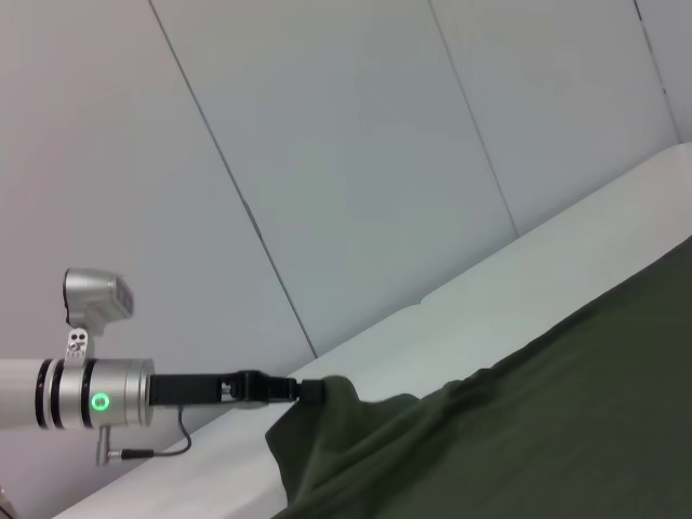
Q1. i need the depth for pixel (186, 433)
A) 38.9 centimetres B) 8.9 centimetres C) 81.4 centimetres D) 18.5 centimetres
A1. C) 81.4 centimetres

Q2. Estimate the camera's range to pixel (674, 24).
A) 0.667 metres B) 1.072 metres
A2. B) 1.072 metres

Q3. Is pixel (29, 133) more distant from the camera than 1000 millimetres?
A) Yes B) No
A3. B) No

